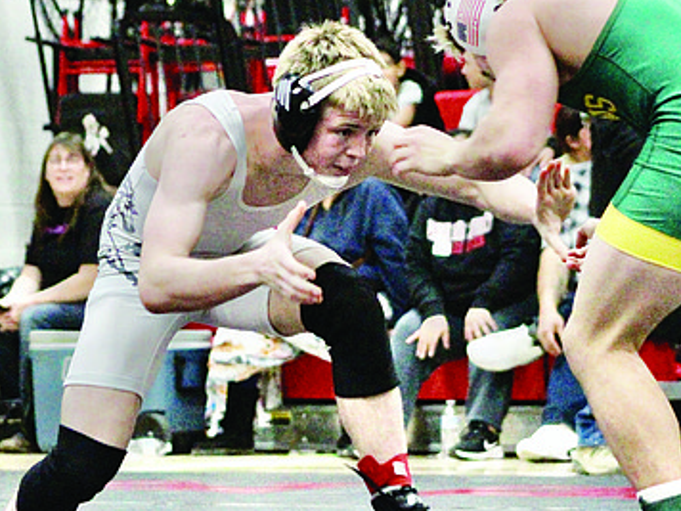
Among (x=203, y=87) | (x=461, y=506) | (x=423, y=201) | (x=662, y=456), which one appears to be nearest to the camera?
(x=662, y=456)

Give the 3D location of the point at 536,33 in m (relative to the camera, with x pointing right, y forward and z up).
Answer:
(0.32, 6.14, 0.36)

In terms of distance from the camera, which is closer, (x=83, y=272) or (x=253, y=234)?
(x=253, y=234)

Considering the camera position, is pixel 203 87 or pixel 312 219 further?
pixel 203 87

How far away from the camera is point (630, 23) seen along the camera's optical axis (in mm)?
6139

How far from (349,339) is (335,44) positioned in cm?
57

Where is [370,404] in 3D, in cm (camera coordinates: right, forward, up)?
(6, 698, -28)

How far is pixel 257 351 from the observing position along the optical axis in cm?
1555

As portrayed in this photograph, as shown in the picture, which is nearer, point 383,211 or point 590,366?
point 590,366

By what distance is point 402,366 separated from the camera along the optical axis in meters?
14.8

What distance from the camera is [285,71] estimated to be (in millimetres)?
6730

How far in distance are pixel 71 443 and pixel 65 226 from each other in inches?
364

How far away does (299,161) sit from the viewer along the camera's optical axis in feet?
22.3

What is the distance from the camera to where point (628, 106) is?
6.22 metres

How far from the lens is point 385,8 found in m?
20.7

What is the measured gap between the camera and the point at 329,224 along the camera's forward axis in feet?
49.9

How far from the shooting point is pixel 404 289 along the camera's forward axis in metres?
15.1

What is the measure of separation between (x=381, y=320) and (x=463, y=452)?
24.4 ft

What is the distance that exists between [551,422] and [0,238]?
38.3 feet

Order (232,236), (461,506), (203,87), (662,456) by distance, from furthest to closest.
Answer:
(203,87) > (461,506) > (232,236) > (662,456)

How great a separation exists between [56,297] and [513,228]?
2481mm

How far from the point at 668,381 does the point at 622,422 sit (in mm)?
8172

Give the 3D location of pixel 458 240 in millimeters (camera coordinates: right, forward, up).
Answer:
(465, 14785, 61)
